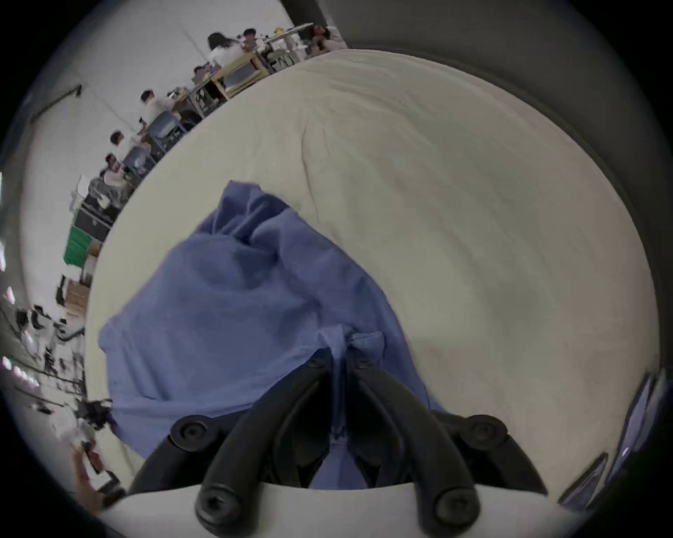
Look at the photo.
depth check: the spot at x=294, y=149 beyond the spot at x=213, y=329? yes
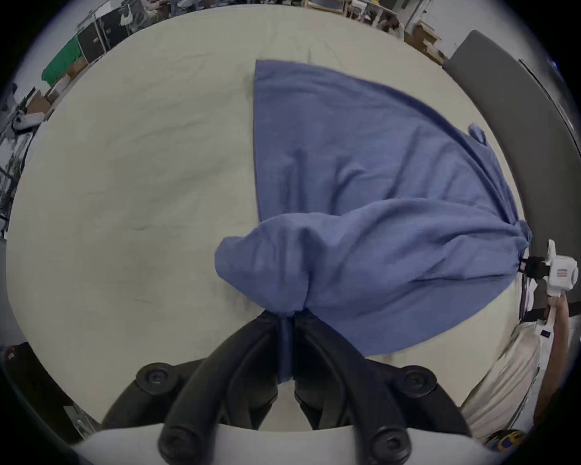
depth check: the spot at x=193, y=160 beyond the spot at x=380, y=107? no
